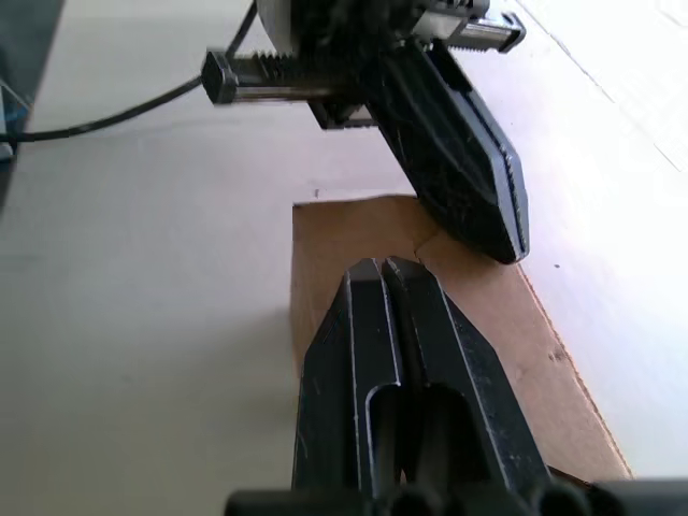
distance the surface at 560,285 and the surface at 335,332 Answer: About 16.4 centimeters.
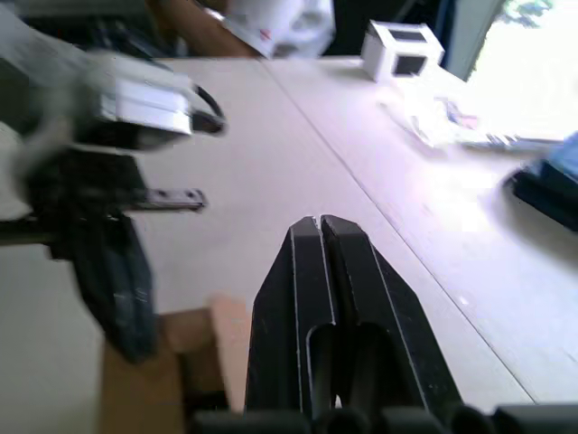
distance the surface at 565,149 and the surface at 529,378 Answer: About 27.1 centimeters.
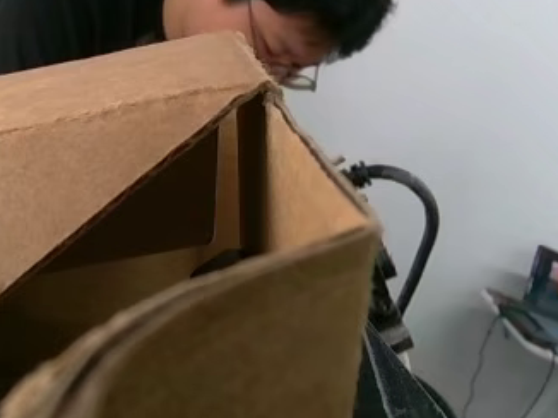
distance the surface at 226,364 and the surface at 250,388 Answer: About 0.3 centimeters.
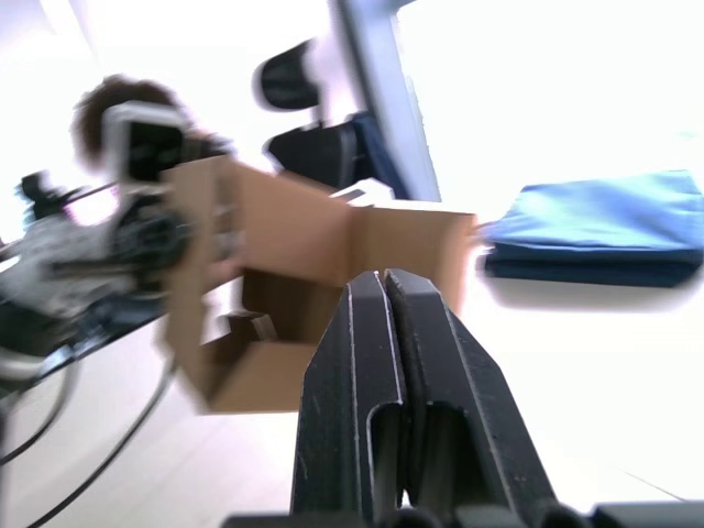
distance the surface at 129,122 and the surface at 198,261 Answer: About 12.4 centimeters.
